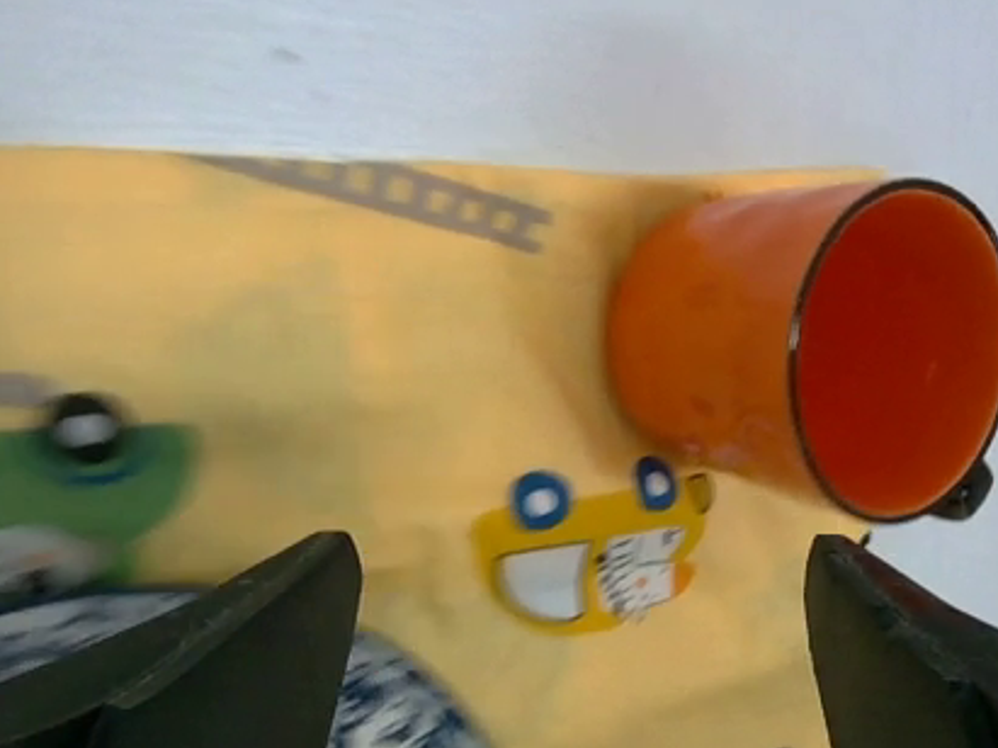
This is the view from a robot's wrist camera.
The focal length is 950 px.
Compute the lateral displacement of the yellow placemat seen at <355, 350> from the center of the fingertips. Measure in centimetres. left 6.0
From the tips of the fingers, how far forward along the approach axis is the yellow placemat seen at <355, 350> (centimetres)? 9.1
